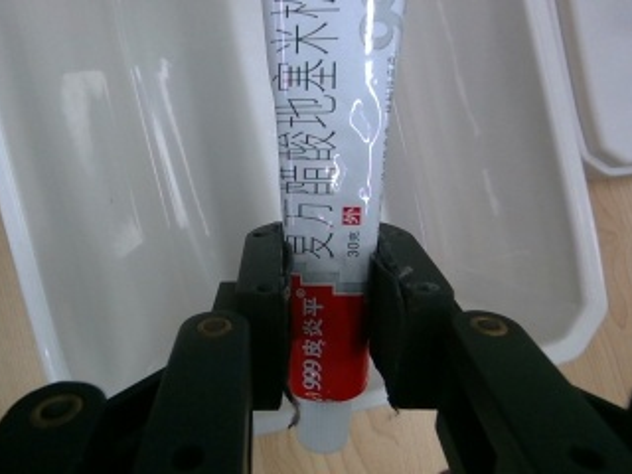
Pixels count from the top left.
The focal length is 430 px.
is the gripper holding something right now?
Yes, it's holding a tube.
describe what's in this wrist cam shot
A black two-finger gripper holds a white and red tube with Chinese text over a white plastic tray on a light wood surface.
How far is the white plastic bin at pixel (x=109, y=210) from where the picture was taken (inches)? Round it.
9
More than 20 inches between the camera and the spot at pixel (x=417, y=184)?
No
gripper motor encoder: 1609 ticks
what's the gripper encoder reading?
1609 ticks
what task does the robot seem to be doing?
Picking or placing a tube
